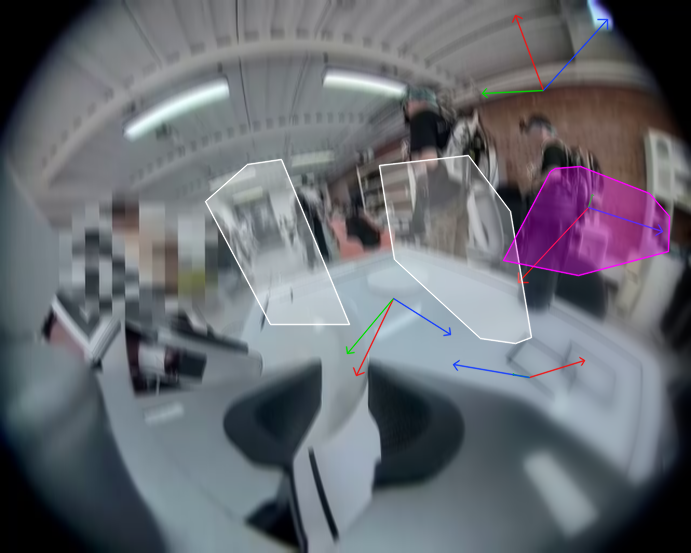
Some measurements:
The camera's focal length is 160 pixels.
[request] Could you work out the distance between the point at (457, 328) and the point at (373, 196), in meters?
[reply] 4.77 m
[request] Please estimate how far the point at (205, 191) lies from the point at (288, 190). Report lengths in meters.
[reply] 2.72 m
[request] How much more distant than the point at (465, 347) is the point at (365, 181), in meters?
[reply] 3.88 m
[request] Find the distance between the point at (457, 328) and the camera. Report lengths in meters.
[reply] 0.21 m
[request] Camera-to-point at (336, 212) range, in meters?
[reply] 5.41 m
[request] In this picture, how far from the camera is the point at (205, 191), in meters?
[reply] 3.77 m
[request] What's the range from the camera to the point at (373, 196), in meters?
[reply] 4.25 m
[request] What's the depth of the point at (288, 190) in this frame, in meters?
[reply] 4.99 m
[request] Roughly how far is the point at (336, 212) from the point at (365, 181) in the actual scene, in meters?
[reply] 1.63 m
